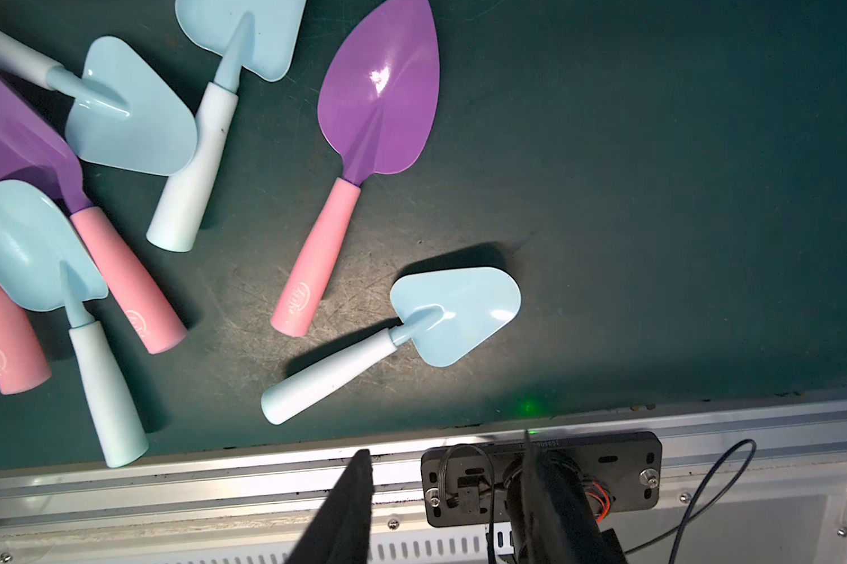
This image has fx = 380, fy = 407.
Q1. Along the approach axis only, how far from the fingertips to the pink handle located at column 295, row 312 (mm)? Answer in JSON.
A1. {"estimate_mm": 145}

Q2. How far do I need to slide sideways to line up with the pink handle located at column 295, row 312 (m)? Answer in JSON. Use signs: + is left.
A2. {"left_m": 0.096}

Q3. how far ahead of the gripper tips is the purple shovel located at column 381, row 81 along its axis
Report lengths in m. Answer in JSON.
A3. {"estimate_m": 0.197}

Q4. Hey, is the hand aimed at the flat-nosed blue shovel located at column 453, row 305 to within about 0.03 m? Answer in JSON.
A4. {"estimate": false}

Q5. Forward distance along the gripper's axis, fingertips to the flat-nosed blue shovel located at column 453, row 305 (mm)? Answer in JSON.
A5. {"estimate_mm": 168}

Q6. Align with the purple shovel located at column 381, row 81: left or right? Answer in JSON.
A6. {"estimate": "left"}

